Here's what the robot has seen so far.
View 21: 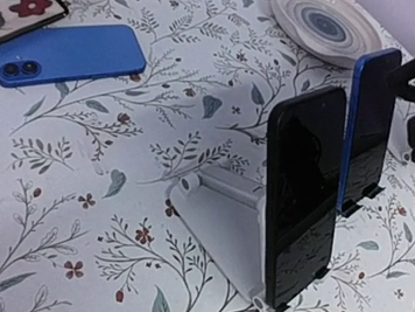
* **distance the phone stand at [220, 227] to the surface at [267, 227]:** 81 millimeters.
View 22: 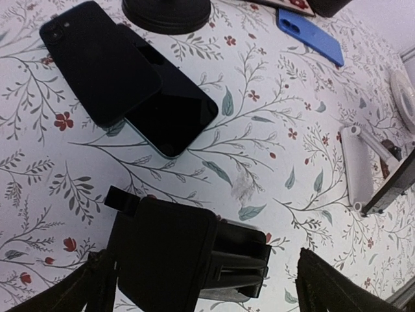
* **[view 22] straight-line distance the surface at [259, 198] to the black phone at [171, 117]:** 112 millimeters.
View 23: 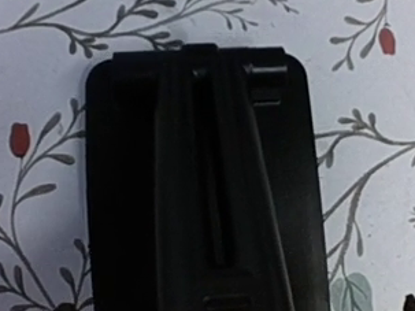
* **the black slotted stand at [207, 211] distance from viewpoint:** 101 millimeters.
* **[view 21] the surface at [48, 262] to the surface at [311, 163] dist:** 187 millimeters.
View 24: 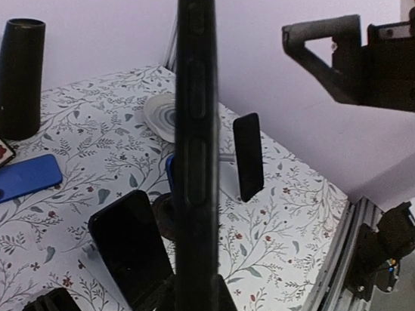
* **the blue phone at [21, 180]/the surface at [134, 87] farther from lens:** The surface at [134, 87].
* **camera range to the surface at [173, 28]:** 757 millimeters.
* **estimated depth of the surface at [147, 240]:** 255 millimeters.
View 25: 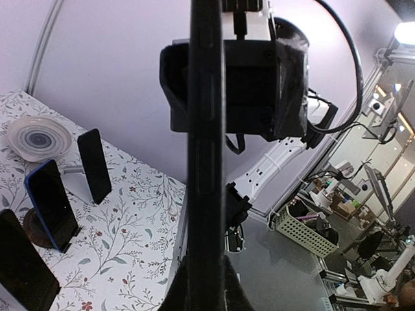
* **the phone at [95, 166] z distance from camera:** 410 millimeters.
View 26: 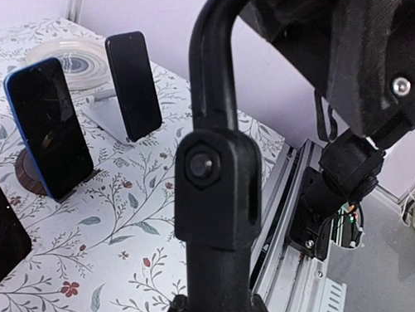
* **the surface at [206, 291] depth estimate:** 68 millimeters.
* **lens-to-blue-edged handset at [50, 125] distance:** 266 millimeters.
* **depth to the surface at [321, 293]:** 322 millimeters.
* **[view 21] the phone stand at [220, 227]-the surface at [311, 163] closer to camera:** The surface at [311, 163].
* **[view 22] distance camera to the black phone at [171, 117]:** 189 millimeters.
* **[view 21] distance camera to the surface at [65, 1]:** 411 millimeters.
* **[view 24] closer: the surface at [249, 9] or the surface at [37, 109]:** The surface at [37, 109].
